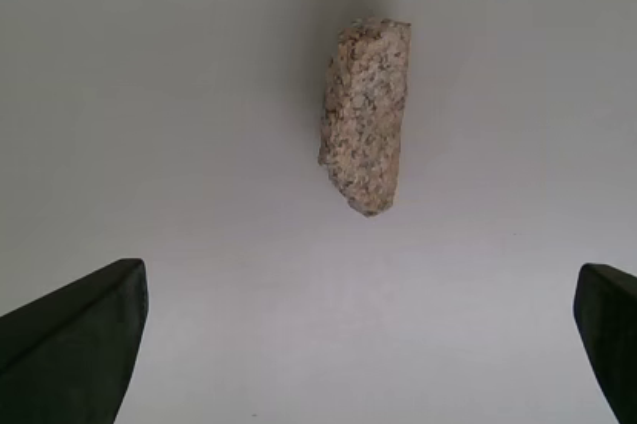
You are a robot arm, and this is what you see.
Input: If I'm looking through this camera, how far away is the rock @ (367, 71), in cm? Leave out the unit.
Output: 18
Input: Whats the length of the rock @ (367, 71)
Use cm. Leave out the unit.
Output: 6
